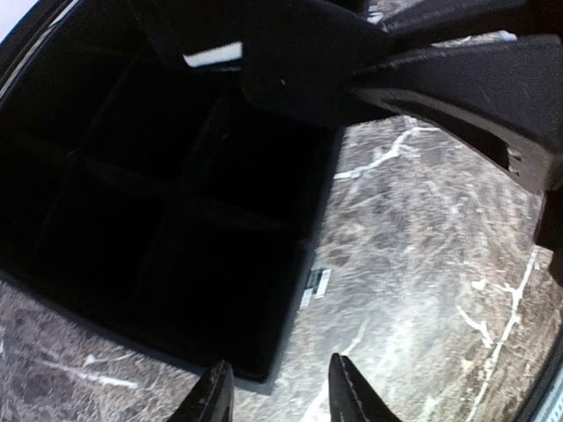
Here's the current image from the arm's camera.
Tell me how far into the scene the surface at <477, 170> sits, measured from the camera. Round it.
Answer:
28 cm.
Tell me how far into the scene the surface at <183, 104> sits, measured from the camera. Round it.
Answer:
19 cm.
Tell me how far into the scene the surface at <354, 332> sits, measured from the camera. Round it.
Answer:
22 cm.
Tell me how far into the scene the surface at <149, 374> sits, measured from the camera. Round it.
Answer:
19 cm.
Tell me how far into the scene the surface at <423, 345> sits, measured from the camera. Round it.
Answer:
22 cm.
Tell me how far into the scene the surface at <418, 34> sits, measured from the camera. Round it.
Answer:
7 cm.
